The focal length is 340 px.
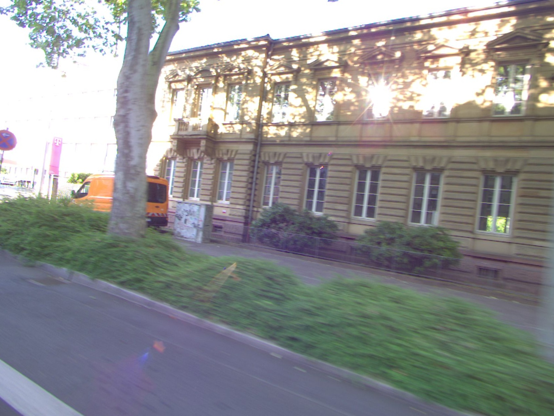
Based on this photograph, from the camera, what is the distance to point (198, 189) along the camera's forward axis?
20.1 metres

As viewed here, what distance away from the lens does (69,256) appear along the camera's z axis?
248 inches

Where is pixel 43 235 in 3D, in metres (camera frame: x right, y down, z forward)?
(-4.85, 0.56, 7.04)

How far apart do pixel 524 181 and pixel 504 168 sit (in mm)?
789

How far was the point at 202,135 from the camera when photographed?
60.7 ft

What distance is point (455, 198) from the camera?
13.6 meters

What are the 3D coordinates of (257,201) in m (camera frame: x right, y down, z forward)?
(-1.06, -0.31, 18.14)

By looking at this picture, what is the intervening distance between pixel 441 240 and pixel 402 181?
3822 millimetres

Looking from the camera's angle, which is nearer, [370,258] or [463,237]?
[370,258]

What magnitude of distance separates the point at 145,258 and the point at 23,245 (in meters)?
3.21

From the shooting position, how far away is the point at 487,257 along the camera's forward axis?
12.8 meters

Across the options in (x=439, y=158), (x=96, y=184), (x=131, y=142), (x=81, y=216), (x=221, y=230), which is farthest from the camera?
(x=221, y=230)

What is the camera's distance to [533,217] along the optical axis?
40.4 feet

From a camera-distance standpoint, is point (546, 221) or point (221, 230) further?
point (221, 230)

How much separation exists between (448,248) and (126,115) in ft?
33.3

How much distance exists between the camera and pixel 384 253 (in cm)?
1176

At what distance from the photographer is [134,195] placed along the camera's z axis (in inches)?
265

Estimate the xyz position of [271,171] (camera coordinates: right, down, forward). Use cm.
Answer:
(-31, -206, 2010)

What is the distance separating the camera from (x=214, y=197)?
19.2 meters

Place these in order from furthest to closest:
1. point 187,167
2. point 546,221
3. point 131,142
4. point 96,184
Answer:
1. point 187,167
2. point 96,184
3. point 546,221
4. point 131,142

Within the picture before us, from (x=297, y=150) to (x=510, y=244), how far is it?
32.0 ft

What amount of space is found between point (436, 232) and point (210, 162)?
1236cm

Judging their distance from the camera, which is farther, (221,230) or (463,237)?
(221,230)
